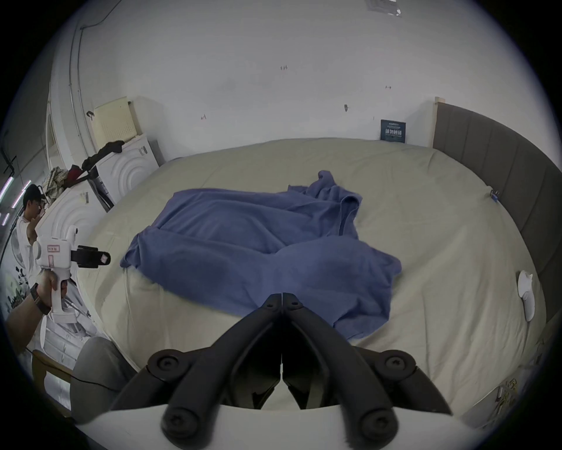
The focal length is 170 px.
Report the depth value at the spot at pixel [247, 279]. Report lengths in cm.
24.9
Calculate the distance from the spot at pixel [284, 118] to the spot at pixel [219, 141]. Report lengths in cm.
51.5
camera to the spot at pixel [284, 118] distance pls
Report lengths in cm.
90.9
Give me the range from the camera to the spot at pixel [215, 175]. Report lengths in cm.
63.8
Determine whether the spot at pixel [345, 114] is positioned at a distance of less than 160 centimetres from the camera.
Yes
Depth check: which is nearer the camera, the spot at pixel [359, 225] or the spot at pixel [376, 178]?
spot at pixel [359, 225]
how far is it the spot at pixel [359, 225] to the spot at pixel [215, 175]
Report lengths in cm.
57.9
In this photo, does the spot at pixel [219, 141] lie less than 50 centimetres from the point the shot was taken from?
No
